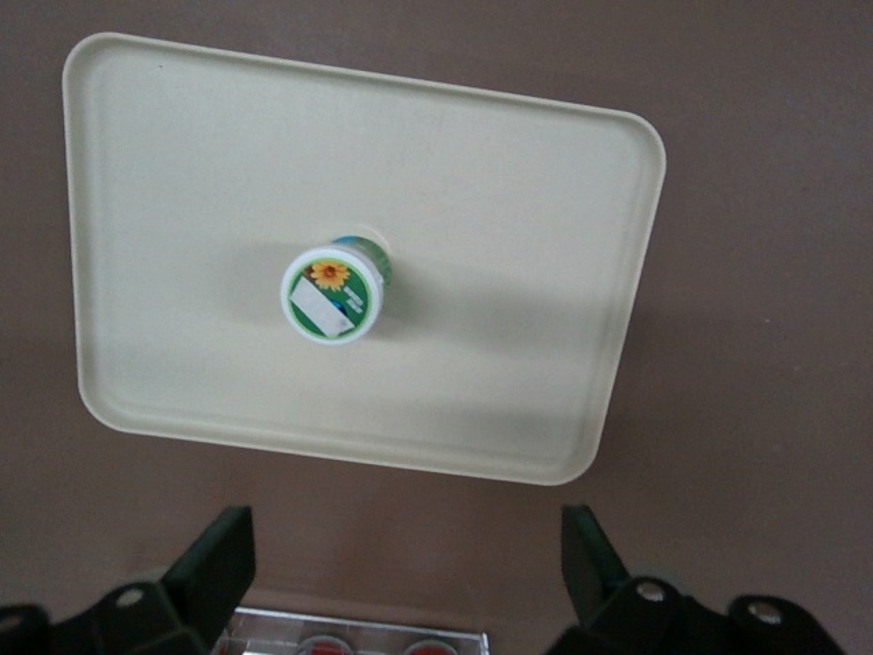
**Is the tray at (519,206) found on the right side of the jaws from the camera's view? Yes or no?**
Yes.

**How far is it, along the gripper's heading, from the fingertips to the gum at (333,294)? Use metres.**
Roughly 0.136 m.

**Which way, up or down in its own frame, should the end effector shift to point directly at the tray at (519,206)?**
Up.

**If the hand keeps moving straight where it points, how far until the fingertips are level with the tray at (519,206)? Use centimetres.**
Roughly 21.5 cm.

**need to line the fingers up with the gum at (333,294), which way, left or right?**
Left.

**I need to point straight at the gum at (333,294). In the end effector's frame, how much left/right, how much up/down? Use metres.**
Left: 0.050 m and up: 0.055 m.

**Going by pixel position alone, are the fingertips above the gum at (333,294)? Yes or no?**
No.

